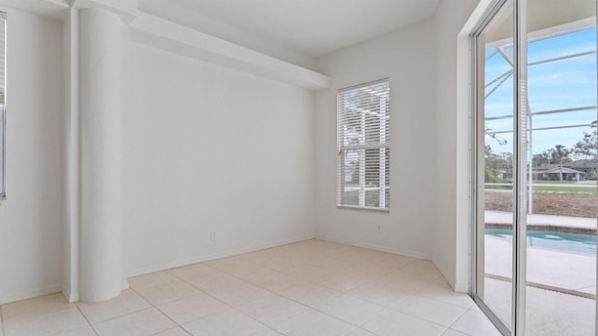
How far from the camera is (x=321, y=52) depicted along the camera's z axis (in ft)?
18.3

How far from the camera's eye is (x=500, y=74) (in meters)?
2.57

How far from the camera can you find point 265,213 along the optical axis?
507 centimetres

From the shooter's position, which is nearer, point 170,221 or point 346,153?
point 170,221

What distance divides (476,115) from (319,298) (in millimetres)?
2233

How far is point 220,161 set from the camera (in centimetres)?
450

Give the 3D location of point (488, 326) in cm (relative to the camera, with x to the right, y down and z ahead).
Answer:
(141, 118, 248)

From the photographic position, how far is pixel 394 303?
2.91 metres

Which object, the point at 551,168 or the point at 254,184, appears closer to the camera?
the point at 551,168

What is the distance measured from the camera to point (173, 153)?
13.1 feet

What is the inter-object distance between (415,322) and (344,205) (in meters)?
2.93

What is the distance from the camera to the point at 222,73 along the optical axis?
4.50 metres

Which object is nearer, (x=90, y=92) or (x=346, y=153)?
(x=90, y=92)

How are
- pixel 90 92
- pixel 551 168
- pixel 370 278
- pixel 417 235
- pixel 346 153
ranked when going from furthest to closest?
pixel 346 153 → pixel 417 235 → pixel 370 278 → pixel 90 92 → pixel 551 168

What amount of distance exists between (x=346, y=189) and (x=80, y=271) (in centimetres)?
375

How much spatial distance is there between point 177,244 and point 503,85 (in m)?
3.72

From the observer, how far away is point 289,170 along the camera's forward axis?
214 inches

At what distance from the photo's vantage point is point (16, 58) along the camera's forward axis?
2.92m

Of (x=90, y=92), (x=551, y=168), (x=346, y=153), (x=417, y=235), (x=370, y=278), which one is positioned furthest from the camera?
(x=346, y=153)

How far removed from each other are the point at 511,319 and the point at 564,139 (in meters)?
1.25

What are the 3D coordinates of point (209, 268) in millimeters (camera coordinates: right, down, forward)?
(-1077, 1206, 3967)

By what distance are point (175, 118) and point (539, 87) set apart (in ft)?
11.7

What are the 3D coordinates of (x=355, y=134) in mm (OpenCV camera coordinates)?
(896, -538, 5314)
